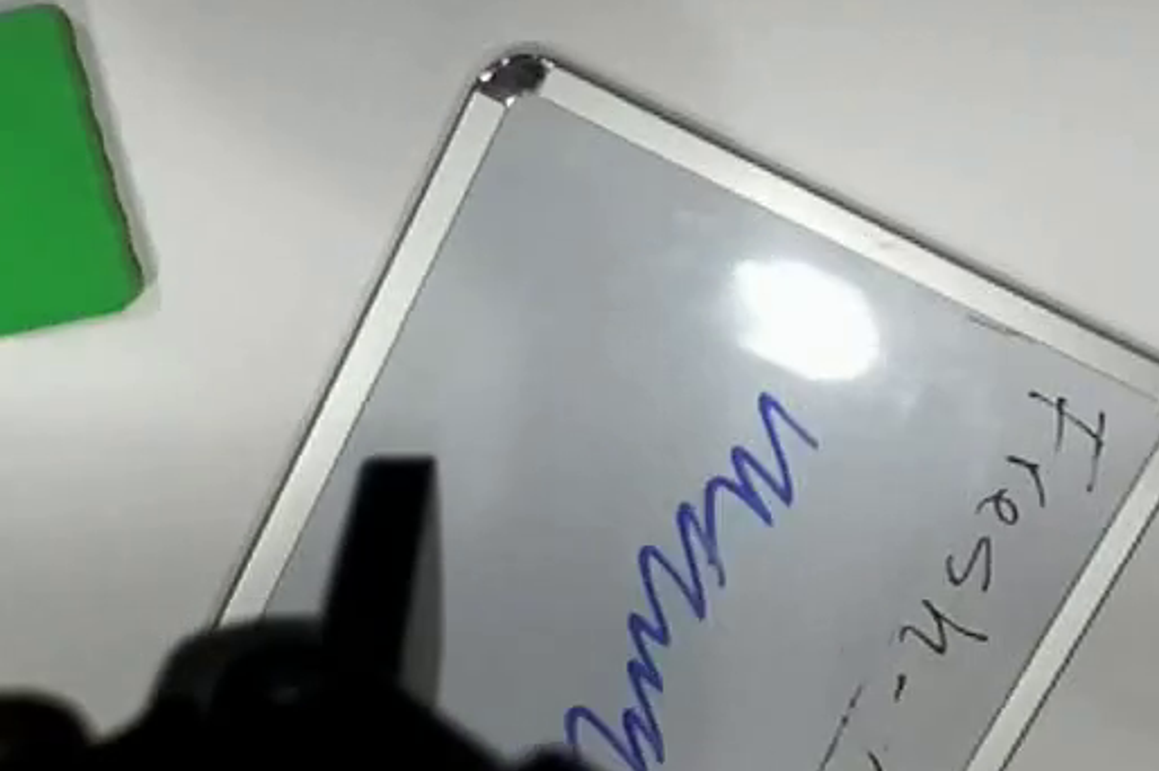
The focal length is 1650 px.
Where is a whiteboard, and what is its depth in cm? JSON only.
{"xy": [810, 467], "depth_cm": 58.9}
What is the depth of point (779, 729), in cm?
61.1
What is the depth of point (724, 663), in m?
0.604
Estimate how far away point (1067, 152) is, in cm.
56.8
